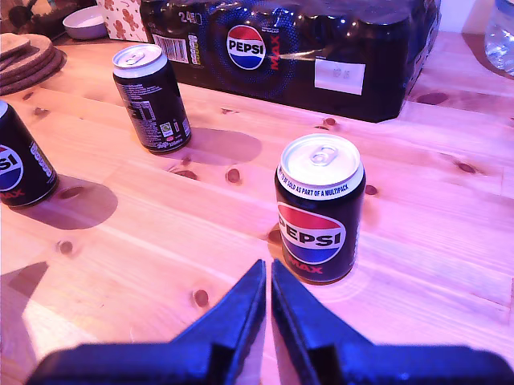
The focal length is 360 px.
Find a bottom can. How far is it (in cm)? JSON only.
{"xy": [320, 176], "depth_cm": 23.9}
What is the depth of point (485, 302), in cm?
28.5
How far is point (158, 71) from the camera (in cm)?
38.9
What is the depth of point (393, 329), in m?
0.28
